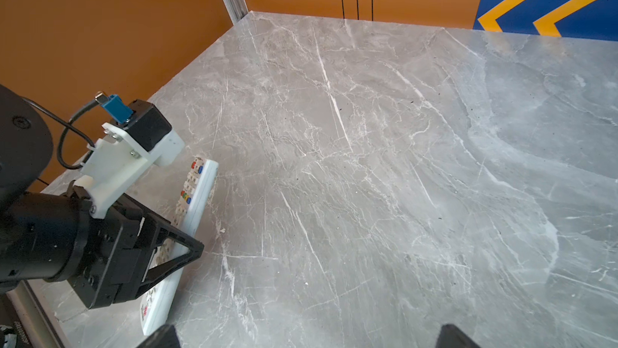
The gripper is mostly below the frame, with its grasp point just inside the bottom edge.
Is the remote seen at x=196, y=196 to the gripper's left or to its right?

left

How far in the gripper's pointing direction does the remote seen at x=196, y=196 lie beyond the fingertips?

17.3 centimetres

